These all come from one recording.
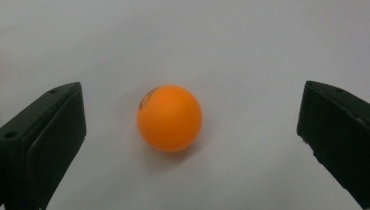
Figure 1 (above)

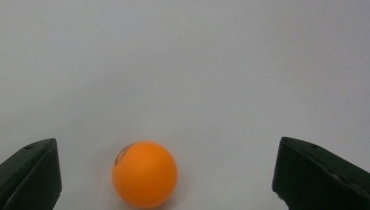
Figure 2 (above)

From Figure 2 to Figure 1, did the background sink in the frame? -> No.
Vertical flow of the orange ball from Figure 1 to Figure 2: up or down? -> Down.
